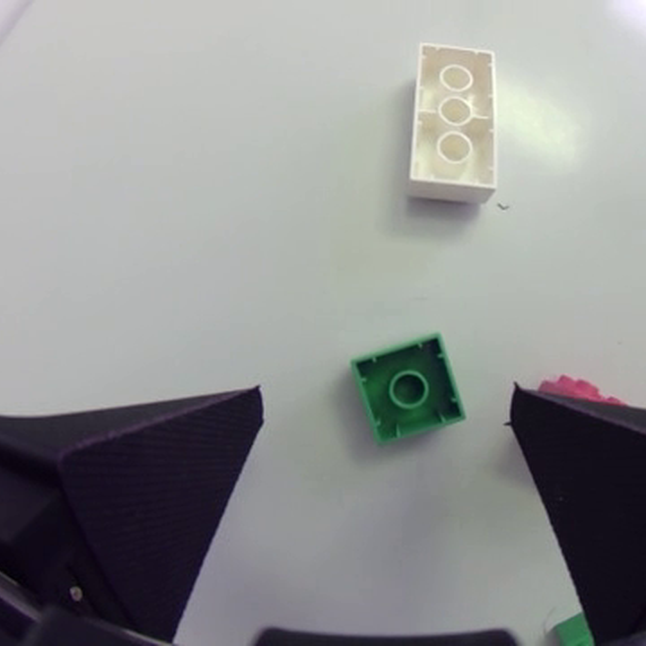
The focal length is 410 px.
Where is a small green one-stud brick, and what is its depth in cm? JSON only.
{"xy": [404, 375], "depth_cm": 13.5}
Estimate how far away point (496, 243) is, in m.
0.159
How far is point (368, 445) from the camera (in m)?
0.153
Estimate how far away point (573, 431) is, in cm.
7.8
